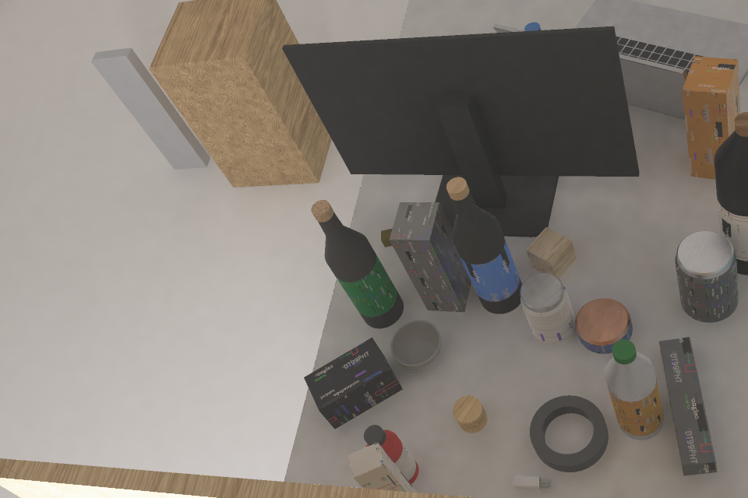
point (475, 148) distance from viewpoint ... 1.55 meters.
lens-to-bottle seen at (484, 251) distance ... 1.42 meters.
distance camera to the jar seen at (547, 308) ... 1.41 meters.
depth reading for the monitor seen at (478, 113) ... 1.51 meters.
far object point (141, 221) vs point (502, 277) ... Point (141, 221).
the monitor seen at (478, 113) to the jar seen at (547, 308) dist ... 0.34 meters.
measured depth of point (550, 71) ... 1.39 meters.
